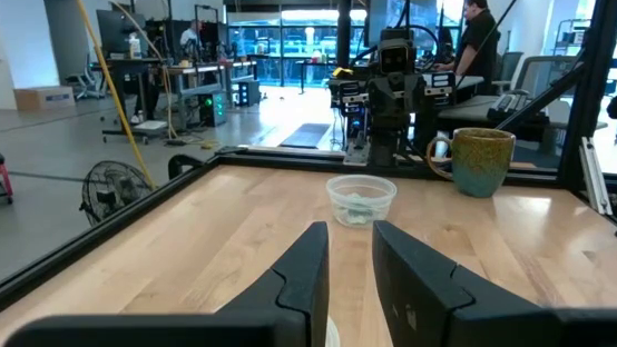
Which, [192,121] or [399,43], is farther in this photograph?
[192,121]

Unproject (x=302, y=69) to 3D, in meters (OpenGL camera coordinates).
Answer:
(-0.091, 1.559, -5.381)

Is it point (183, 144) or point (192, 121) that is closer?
point (183, 144)

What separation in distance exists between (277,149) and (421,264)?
0.864 meters

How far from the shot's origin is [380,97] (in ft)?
1.974

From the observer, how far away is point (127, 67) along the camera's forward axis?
4697 millimetres

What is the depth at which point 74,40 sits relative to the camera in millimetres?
6071

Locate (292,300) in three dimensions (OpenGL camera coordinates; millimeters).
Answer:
(-3, -22, -61)

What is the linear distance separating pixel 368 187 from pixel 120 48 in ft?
17.539

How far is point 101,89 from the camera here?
651.9 cm

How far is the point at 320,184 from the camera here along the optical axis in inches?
28.44

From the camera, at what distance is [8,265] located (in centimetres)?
208.7

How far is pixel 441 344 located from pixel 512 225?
573 mm

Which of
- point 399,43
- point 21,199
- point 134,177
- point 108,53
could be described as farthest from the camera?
point 108,53

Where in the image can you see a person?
(478, 32)

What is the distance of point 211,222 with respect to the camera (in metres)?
0.557

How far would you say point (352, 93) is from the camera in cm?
60.6

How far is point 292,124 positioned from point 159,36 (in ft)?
7.164
